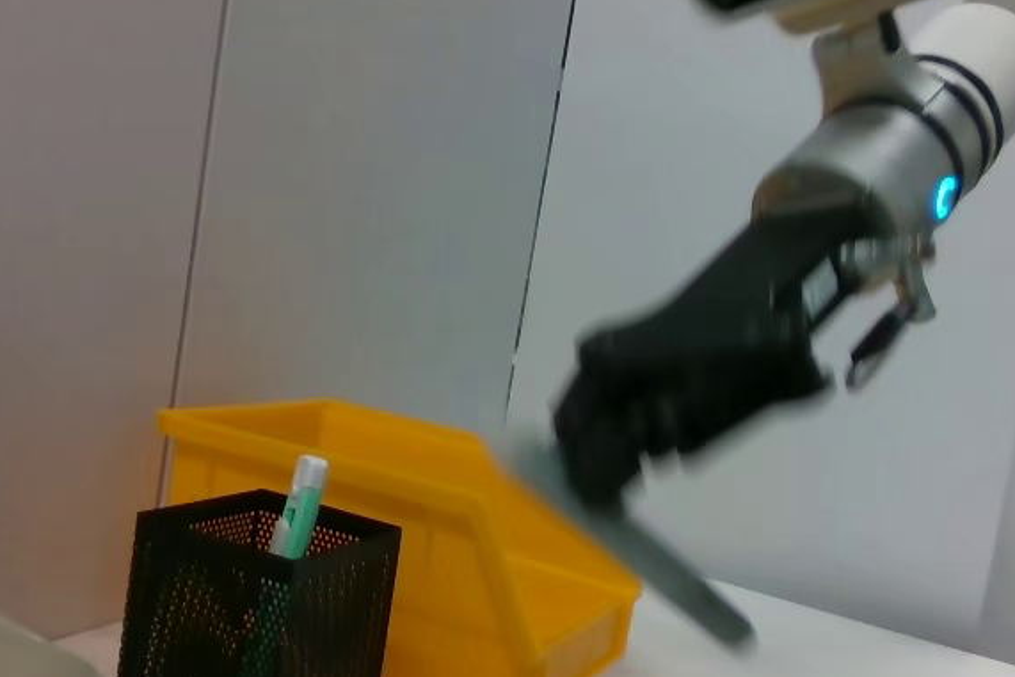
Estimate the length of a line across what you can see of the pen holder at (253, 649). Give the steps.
True size ≈ 9.7 cm
Edge pixels: (125, 628), (380, 661)
Size in the image = √((380 - 125)² + (661 - 628)²) = 257 px
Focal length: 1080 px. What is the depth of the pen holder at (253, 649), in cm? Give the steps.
Distance from the camera = focal length · true size / size in the image = 1080 · 9.7 / 257 = 40.8 cm
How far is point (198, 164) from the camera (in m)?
0.57
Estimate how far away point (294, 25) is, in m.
0.61
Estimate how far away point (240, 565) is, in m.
0.38
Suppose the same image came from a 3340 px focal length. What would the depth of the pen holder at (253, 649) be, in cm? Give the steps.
Distance from the camera = focal length · true size / size in the image = 3340 · 9.7 / 257 = 126.1 cm
